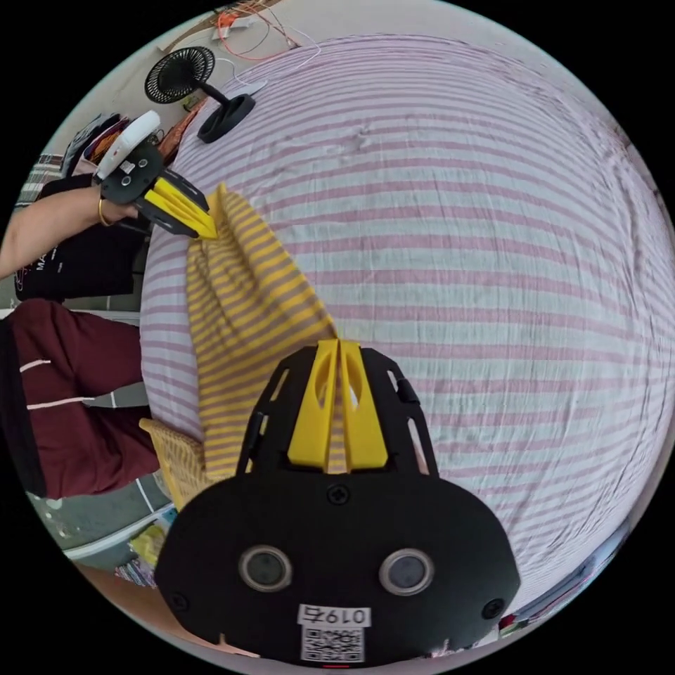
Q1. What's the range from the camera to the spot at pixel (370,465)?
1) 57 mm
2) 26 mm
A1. 1)

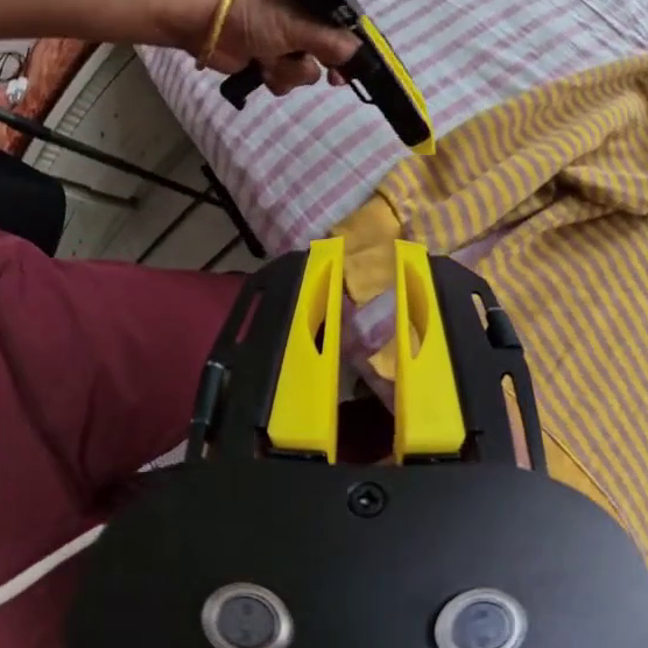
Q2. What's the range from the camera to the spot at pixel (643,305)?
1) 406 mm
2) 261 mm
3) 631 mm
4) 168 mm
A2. 2)

